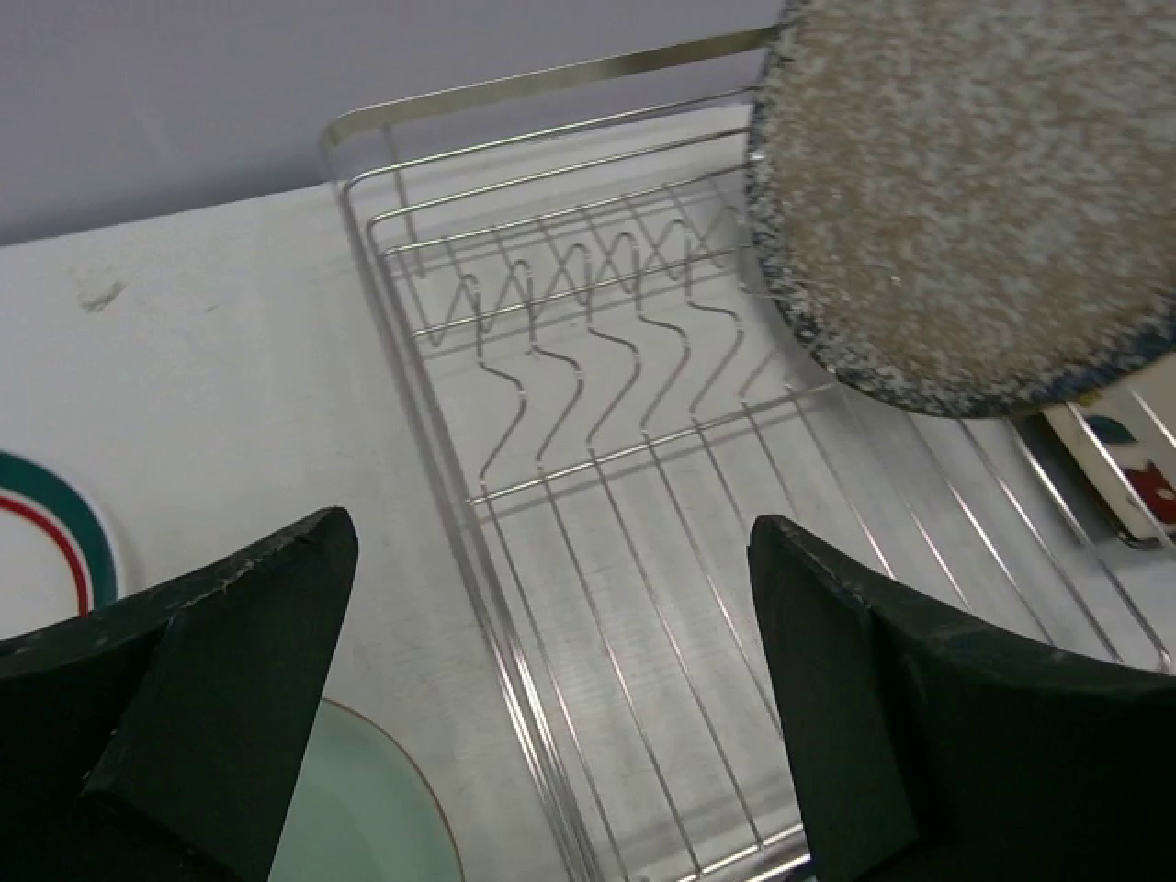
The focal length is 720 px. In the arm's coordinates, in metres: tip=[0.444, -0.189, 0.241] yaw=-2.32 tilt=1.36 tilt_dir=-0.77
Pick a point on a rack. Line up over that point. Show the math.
Rack: at (610, 390)
Going straight down, the gripper lands at: (522, 695)
Error right in the image ≈ 0.045 m
Error up in the image ≈ 0.175 m
Image right, in the arm's axes = (cos(yaw), sin(yaw)) = (cos(-2.32), sin(-2.32)) = (-0.681, -0.732)
Image up, in the arm's axes = (-sin(yaw), cos(yaw)) = (0.732, -0.681)
Move = error right × image right + error up × image up = 0.045 × (-0.681, -0.732) + 0.175 × (0.732, -0.681) = (0.097, -0.152) m
Goal = tip + move = (0.444, -0.189) + (0.097, -0.152) = (0.541, -0.341) m
Distance to move = √(0.097² + (-0.152)²) = 0.180 m
Lined up already (within 0.02 m)? 0.180 ≥ 0.02, so no
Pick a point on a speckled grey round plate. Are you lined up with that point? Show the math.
Speckled grey round plate: at (961, 169)
Going straight down, the gripper lands at: (522, 695)
Error right in the image ≈ 0.199 m
Error up in the image ≈ 0.228 m
Image right, in the arm's axes = (cos(yaw), sin(yaw)) = (cos(-2.32), sin(-2.32)) = (-0.681, -0.732)
Image up, in the arm's axes = (-sin(yaw), cos(yaw)) = (0.732, -0.681)
Move = error right × image right + error up × image up = 0.199 × (-0.681, -0.732) + 0.228 × (0.732, -0.681) = (0.031, -0.301) m
Goal = tip + move = (0.444, -0.189) + (0.031, -0.301) = (0.475, -0.490) m
Distance to move = √(0.031² + (-0.301)²) = 0.303 m
Lined up (within 0.02 m)? 0.303 ≥ 0.02, so no
